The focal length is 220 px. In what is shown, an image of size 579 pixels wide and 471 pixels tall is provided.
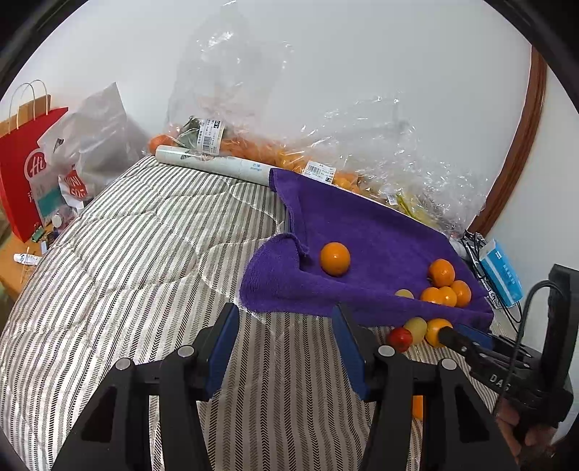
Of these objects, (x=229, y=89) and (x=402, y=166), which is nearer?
(x=229, y=89)

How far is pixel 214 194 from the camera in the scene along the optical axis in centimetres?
28.6

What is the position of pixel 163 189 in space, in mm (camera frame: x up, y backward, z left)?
(83, -259, 166)

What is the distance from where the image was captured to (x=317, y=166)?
0.389 metres

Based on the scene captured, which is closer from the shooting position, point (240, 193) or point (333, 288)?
point (333, 288)

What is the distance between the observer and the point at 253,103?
0.316 meters

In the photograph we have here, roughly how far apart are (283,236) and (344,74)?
0.402 metres

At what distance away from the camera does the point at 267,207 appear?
11.78 inches

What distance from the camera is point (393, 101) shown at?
1.005 ft

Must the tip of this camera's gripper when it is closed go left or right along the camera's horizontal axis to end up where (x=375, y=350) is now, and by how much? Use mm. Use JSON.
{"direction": "right", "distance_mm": 36}

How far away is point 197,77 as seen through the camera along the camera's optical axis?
20.5 centimetres

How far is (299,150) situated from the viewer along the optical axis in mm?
393

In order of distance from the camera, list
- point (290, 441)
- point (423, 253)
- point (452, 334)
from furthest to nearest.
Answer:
point (423, 253) → point (452, 334) → point (290, 441)

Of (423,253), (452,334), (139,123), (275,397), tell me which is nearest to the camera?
(275,397)

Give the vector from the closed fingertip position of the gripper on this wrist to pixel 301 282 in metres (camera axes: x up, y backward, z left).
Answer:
(0.012, -0.034, -0.012)

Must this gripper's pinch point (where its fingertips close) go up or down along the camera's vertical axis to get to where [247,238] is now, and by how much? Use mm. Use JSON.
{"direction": "up", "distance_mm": 49}

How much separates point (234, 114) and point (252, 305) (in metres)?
0.321

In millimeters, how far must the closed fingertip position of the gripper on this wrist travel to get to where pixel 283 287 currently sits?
36

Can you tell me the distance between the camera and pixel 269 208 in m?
0.300

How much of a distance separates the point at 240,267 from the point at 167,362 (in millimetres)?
143

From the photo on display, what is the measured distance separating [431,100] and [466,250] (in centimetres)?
37.2

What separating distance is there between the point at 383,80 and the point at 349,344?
51.7cm

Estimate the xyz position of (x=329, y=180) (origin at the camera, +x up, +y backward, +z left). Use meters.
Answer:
(0.128, -0.384, -0.078)

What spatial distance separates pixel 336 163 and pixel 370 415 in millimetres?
403

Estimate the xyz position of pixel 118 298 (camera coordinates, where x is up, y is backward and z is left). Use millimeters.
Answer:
(-37, -138, 133)

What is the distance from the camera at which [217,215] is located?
25.5 cm

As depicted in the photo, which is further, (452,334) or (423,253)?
(423,253)
